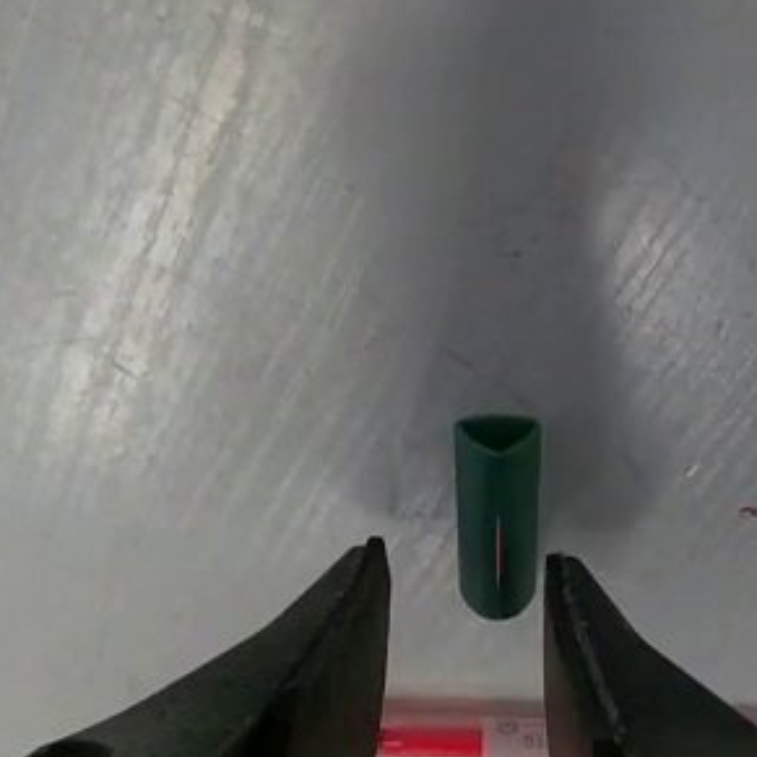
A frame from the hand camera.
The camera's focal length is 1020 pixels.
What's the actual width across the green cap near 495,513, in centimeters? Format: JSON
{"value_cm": 1.2}
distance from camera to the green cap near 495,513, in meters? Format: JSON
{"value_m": 0.153}
